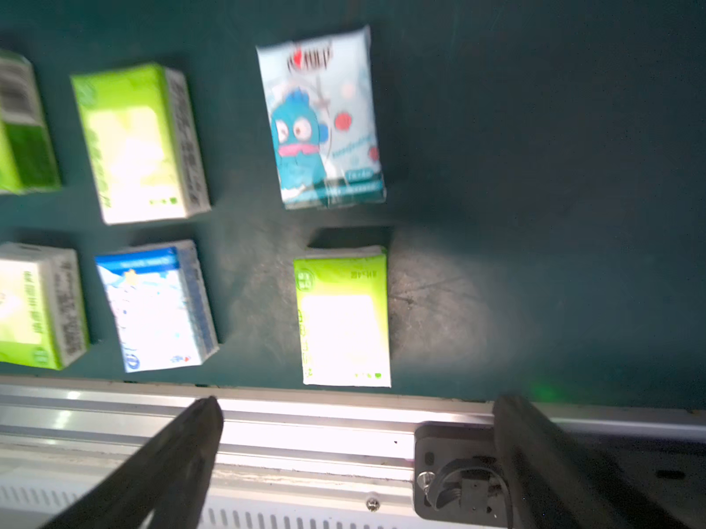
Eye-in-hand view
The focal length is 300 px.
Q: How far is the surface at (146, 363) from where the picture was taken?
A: 194 millimeters.
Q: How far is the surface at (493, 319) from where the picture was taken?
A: 189 millimeters.
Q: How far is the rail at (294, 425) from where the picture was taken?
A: 223 millimeters.
